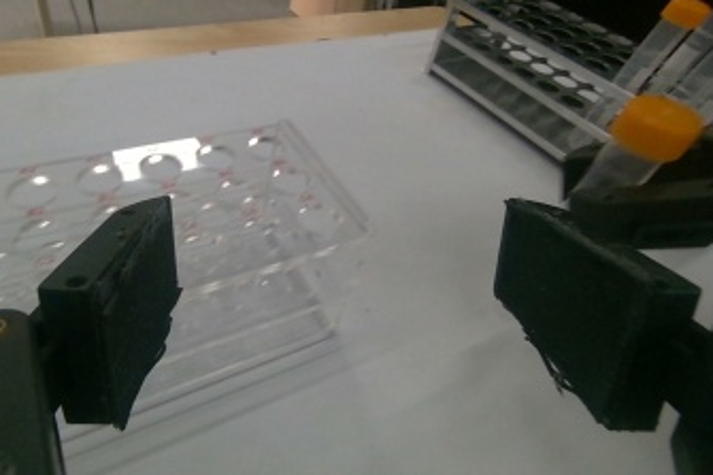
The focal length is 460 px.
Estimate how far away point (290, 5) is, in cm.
237.1
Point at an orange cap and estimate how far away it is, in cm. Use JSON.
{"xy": [656, 126], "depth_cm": 13.7}
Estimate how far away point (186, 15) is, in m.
2.11
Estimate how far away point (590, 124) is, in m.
0.33
